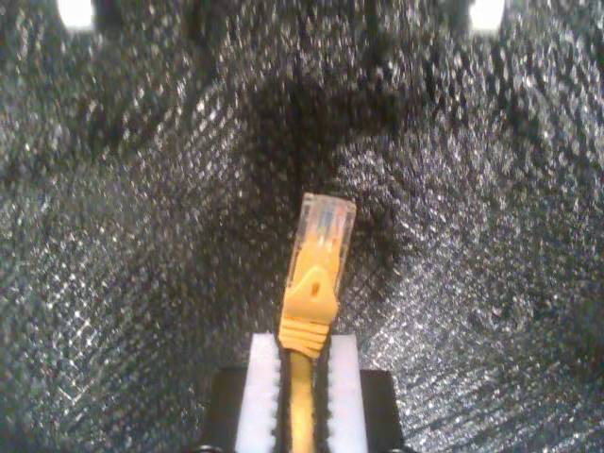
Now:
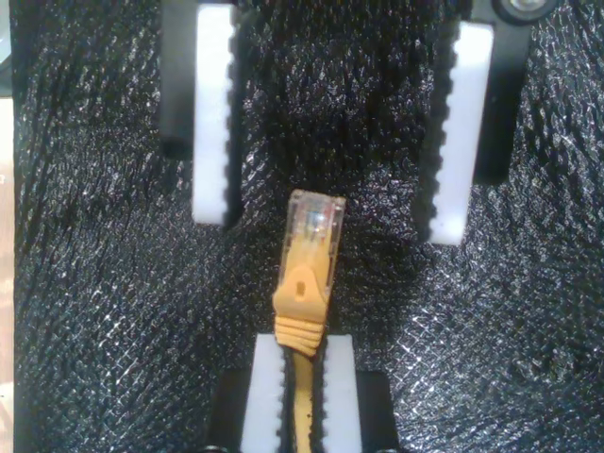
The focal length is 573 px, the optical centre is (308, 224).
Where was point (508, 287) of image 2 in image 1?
[467, 236]
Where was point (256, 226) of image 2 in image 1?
[209, 180]
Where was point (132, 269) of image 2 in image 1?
[80, 227]
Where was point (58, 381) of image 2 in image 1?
[9, 346]
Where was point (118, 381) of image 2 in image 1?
[70, 343]
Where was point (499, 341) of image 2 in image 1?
[459, 290]
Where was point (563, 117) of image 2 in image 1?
[524, 59]
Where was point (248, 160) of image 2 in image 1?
[199, 110]
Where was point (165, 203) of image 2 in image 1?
[112, 157]
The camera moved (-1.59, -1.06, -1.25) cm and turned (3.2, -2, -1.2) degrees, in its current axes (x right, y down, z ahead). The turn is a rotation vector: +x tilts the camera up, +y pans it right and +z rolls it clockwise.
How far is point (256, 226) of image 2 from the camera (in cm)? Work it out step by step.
Match in image 1: (209, 180)
Lens distortion: small
Corrected for the turn = (209, 180) rotated by (-3.2, 2, 1.2) degrees = (230, 210)
Parallax in x = 230 - 256 = -26 px
Pixels from centre = 230 - 308 = -78 px
Depth = (focal length * move right - pixels from centre * move ahead) / parallax = (573 * (-1.59) - (-78) * (-1.25)) / (-26) = (-911.07 - 97.5) / (-26) = -1008.57 / (-26) = 38.8 cm
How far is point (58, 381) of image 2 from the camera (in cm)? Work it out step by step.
Match in image 1: (9, 346)
Lens distortion: small
Corrected for the turn = (9, 346) rotated by (-3.2, 2, 1.2) degrees = (27, 371)
Parallax in x = 27 - 58 = -31 px
Pixels from centre = 27 - 308 = -281 px
Depth = (focal length * move right - pixels from centre * move ahead) / parallax = (573 * (-1.59) - (-281) * (-1.25)) / (-31) = (-911.07 - 351.25) / (-31) = -1262.32 / (-31) = 40.7 cm
